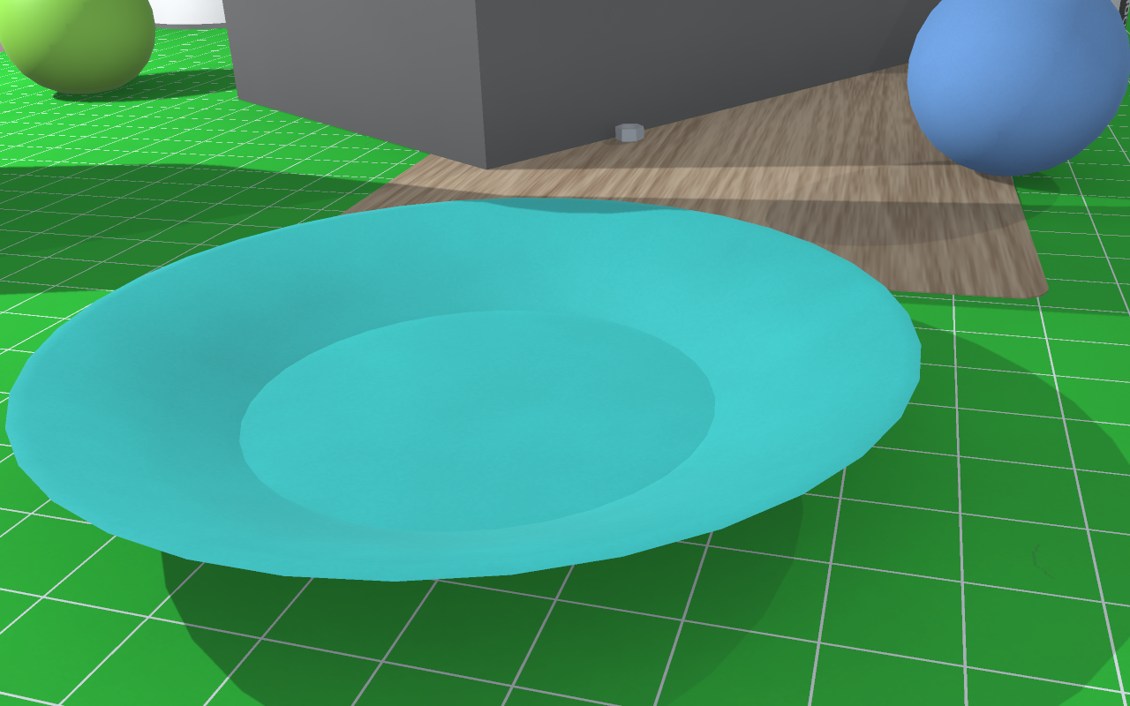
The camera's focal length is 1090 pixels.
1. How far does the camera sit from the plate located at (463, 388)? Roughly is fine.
Approximately 0.22 m.
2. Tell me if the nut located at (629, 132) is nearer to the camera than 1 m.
Yes.
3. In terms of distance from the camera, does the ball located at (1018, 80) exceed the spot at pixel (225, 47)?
No.
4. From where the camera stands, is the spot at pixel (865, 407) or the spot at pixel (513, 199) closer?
The spot at pixel (865, 407).
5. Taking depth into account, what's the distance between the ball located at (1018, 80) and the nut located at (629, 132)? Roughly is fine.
Approximately 0.15 m.
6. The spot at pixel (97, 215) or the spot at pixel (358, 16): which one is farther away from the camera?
The spot at pixel (358, 16).
